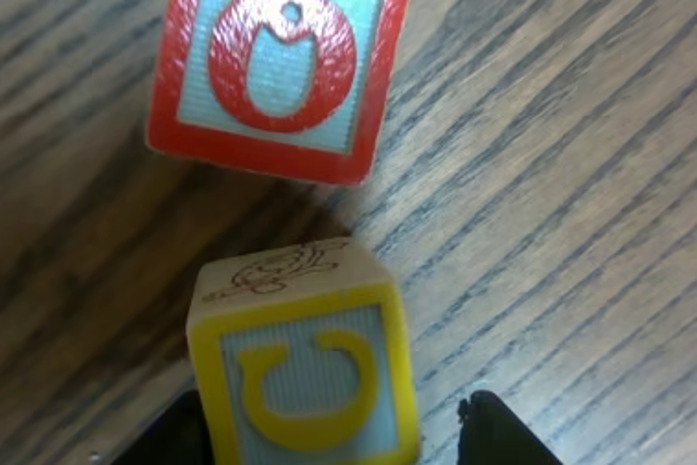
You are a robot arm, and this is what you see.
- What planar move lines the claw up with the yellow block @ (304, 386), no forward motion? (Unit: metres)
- Go 0.002 m to the left and 0.014 m up.
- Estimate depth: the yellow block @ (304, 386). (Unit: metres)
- The yellow block @ (304, 386) sits about 0.083 m away.
